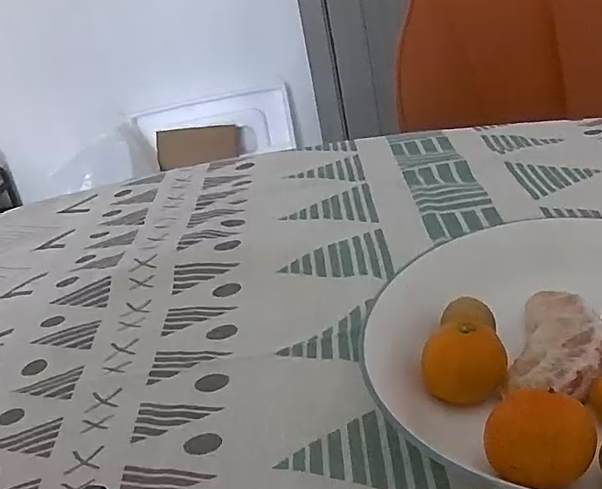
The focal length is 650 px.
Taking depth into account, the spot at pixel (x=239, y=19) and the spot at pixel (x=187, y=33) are 0.5 feet apart.
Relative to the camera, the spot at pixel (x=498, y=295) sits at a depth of 1.1 feet.
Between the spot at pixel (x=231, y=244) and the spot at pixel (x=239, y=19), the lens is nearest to the spot at pixel (x=231, y=244).
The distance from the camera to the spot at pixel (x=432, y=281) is 1.1 feet.
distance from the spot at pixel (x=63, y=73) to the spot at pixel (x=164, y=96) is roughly 1.1 feet
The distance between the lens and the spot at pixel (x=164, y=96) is 6.1 feet.
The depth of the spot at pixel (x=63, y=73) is 6.0 feet.
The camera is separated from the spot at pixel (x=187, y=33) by 5.8 feet.
